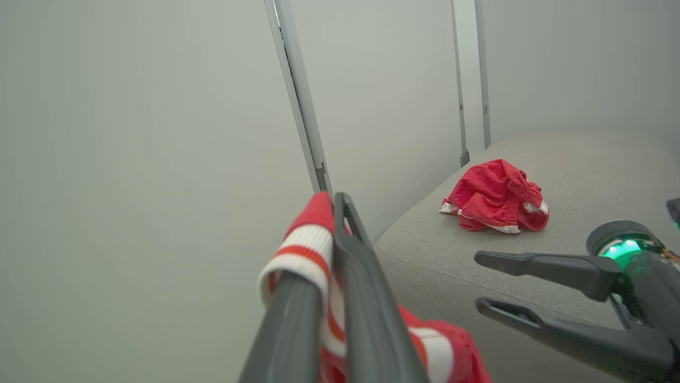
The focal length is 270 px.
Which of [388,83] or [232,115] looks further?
[388,83]

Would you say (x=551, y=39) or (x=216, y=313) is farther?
(x=551, y=39)

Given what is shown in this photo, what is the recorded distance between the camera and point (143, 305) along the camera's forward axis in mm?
491

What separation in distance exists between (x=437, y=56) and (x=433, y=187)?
0.643 metres

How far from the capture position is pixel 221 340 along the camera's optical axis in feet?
2.002

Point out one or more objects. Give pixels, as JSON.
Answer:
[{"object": "green light", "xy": [621, 249]}]

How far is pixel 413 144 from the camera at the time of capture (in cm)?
117.6

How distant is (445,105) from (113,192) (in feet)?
4.579

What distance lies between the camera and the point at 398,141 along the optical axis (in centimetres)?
108.3

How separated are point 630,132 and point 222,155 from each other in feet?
4.025

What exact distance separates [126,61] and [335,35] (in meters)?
0.555

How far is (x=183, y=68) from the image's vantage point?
0.507 metres

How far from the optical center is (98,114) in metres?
0.421

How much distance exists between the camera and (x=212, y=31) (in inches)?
21.23

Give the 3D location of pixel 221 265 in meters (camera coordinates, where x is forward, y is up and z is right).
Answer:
(0.597, -0.167, -0.266)

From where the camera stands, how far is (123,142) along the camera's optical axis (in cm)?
45.0

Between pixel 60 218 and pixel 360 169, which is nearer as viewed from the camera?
pixel 60 218

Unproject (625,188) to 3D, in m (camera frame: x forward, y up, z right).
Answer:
(0.542, 0.006, 0.606)
